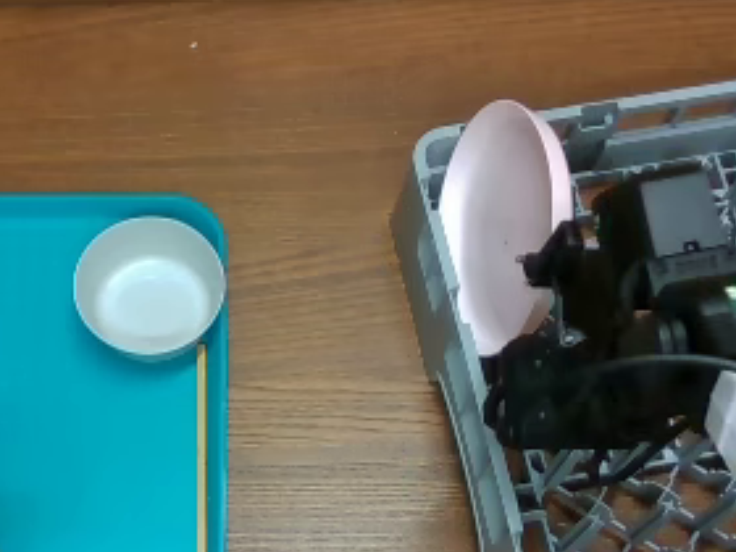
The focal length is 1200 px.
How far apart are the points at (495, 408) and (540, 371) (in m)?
0.08
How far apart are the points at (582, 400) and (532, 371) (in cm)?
3.9
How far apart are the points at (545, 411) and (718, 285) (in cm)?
17.2
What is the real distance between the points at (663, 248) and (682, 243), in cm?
1.0
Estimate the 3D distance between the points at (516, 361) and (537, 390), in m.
0.02
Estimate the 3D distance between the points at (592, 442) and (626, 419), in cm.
4.9
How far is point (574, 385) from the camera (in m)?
0.69
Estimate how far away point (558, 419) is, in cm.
71.8
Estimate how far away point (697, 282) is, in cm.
56.4
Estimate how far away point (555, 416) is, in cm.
71.7
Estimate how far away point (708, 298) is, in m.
0.55
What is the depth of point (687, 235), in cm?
61.7
